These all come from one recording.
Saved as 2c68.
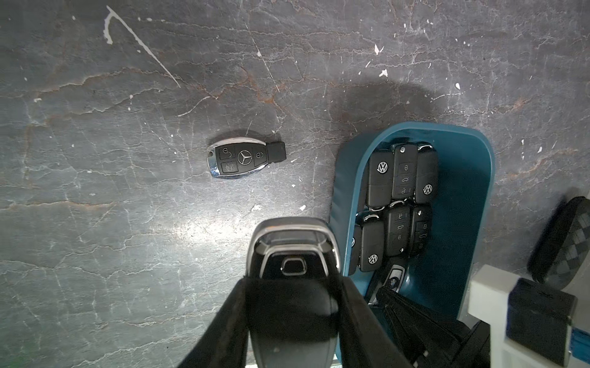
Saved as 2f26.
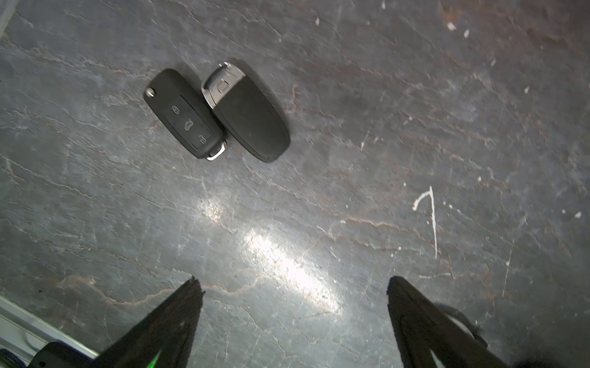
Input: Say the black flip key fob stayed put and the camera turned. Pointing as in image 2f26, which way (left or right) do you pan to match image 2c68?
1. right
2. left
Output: 2
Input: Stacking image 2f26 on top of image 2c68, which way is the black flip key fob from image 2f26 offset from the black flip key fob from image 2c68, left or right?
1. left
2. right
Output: 1
